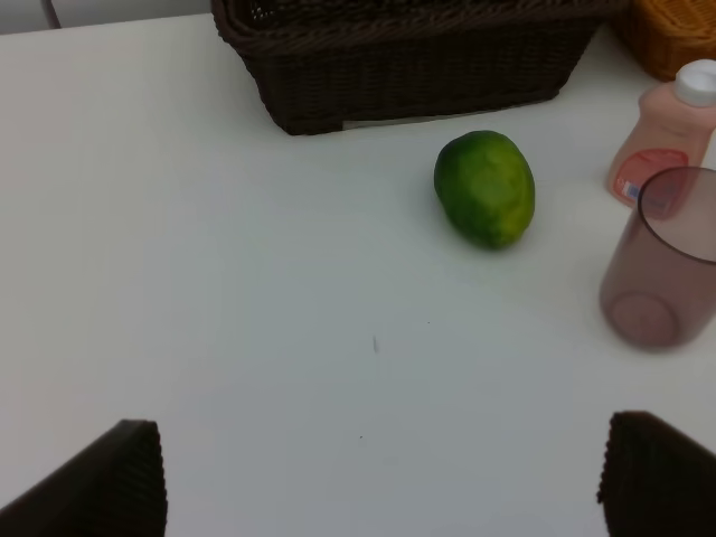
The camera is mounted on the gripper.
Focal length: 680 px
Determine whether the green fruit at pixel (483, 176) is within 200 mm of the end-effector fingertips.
no
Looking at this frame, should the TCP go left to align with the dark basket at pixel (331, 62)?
yes
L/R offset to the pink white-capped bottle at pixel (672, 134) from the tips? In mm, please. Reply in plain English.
The TCP must translate sideways to align with the pink white-capped bottle at pixel (672, 134), by 193 mm right.
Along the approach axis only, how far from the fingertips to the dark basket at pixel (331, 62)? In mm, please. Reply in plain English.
The forward offset of the dark basket at pixel (331, 62) from the gripper's fingertips along the gripper's pointing direction is 387 mm.
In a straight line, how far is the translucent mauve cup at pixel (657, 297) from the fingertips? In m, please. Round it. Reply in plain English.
Straight-line range from the fingertips to the translucent mauve cup at pixel (657, 297): 0.31 m.
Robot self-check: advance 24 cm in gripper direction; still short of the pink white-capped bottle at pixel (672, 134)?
yes
